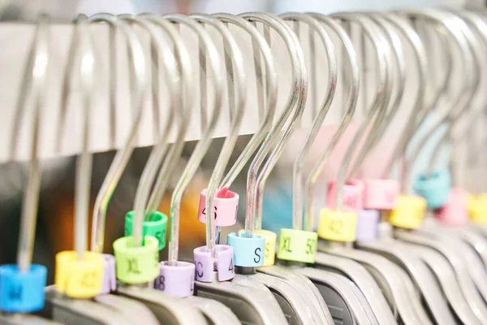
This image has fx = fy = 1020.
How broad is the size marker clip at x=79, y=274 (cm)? 1.3 cm wide.
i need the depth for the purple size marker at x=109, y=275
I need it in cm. 29.8 cm, roughly.
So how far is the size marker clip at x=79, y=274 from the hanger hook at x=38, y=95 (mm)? About 52 mm apart.
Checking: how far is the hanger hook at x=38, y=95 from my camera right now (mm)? Somewhere near 270 mm.
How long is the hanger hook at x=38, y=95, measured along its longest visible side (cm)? It comes to about 7.0 cm.
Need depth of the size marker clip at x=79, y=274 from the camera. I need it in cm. 28.5 cm from the camera.
